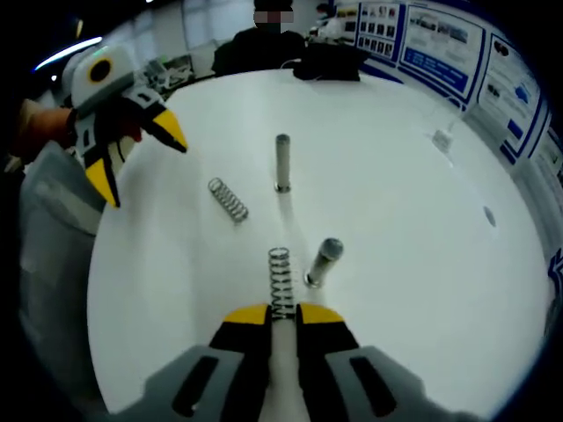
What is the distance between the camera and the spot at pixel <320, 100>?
Roughly 312 millimeters.

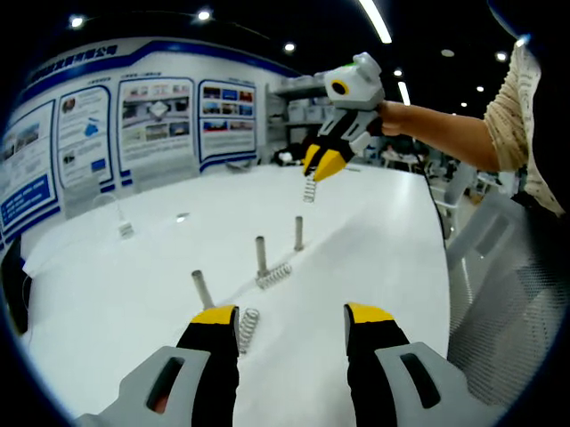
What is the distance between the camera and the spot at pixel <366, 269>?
Roughly 258 millimeters.

